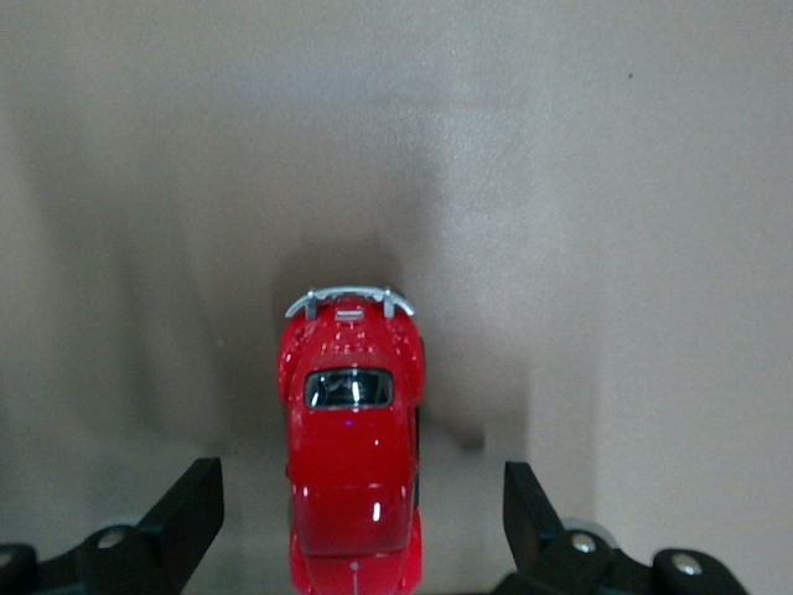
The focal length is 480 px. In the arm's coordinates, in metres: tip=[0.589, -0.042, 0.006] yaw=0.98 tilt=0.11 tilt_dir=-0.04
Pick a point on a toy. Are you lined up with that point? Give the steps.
Toy: pixel (351, 353)
Spot straight below the gripper: (368, 474)
Error right in the picture ≈ -0.004 m
Error up in the picture ≈ 0.050 m
Picture right, in the arm's axes = (cos(yaw), sin(yaw)) = (cos(0.98), sin(0.98)) = (0.557, 0.830)
Picture up, in the arm's axes = (-sin(yaw), cos(yaw)) = (-0.830, 0.557)
Move = error right × picture right + error up × picture up = -0.004 × (0.557, 0.830) + 0.050 × (-0.830, 0.557) = (-0.044, 0.025) m
Target = tip + move = (0.589, -0.042) + (-0.044, 0.025) = (0.545, -0.017) m
Distance to move = √((-0.044)² + 0.025²) = 0.051 m
Lined up (within 0.02 m)? 0.051 ≥ 0.02, so no
